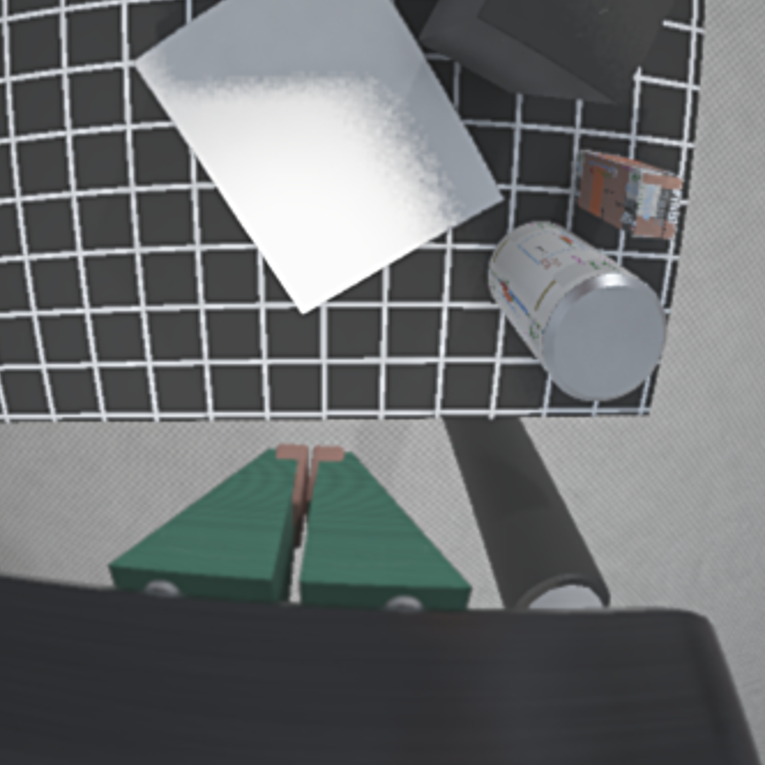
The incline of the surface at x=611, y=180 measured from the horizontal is 90 degrees.
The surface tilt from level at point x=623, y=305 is 0 degrees.
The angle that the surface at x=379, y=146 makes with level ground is 0 degrees.
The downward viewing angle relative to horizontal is 64 degrees.
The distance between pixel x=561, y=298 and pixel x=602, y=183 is 10cm.
